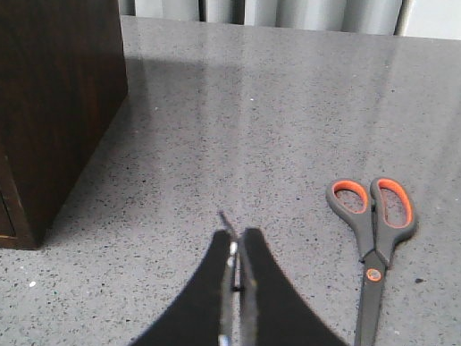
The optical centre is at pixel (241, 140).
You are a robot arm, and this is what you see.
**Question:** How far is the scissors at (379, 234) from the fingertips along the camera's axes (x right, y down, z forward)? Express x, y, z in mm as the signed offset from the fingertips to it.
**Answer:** (115, 47, 249)

